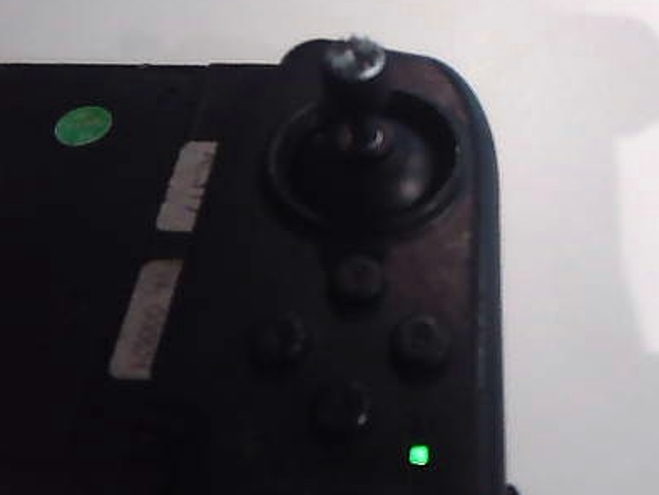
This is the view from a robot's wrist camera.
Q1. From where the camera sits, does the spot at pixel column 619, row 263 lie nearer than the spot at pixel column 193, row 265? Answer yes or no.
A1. no

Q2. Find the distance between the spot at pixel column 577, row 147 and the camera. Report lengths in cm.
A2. approximately 15.7 centimeters

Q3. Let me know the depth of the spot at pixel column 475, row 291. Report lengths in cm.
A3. approximately 9.7 centimeters

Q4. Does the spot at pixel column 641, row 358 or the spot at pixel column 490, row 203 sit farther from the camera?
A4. the spot at pixel column 641, row 358

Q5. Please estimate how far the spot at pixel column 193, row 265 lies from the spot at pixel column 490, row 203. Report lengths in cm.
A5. approximately 4.3 centimeters

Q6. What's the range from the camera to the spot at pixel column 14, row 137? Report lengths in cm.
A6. approximately 14.4 centimeters

